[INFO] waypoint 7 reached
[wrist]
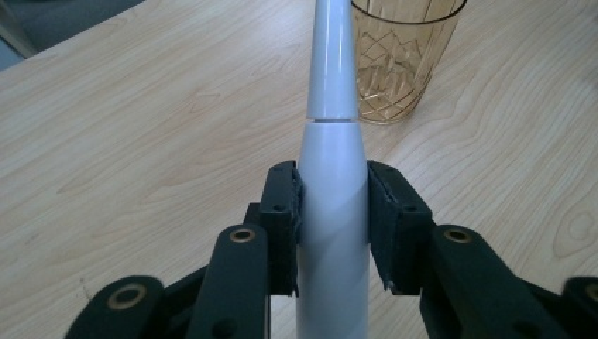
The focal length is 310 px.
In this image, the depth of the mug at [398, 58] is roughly 19.7 cm.
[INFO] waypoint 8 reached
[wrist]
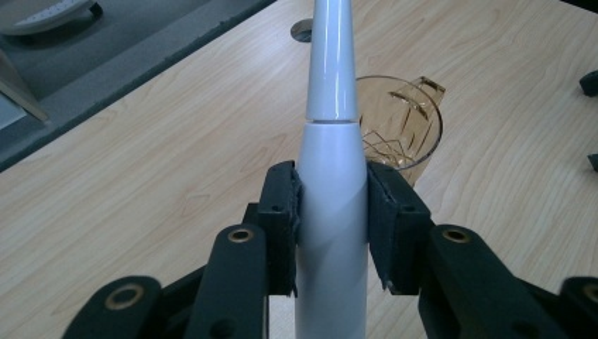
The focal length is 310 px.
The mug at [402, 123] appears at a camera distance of 23.8 cm.
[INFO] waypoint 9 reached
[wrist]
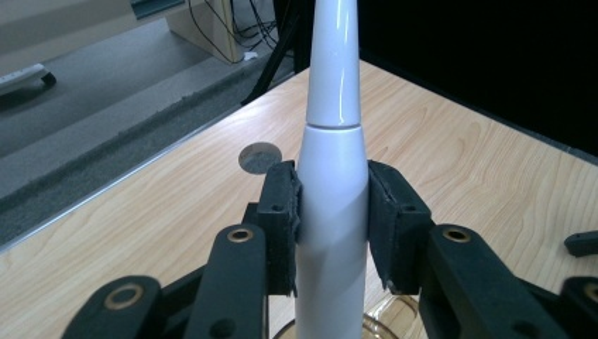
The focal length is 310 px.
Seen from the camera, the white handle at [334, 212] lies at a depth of 8.4 cm.
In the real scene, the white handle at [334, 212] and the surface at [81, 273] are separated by 28.0 cm, point to point.
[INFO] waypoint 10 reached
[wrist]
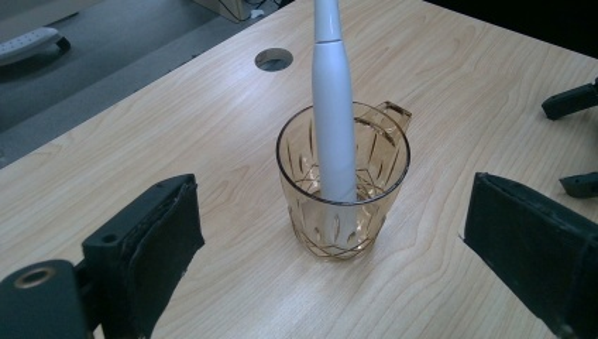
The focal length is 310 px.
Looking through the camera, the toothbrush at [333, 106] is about 17.4 cm away.
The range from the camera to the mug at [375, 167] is 22.6 cm.
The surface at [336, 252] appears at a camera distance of 21.7 cm.
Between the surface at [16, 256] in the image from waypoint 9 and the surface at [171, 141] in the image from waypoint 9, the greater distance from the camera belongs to the surface at [171, 141] in the image from waypoint 9.
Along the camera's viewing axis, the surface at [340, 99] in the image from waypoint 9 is 8.1 cm out.
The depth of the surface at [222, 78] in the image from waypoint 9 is 150.3 cm.
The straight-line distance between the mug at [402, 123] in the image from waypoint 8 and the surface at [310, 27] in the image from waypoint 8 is 25.0 cm.
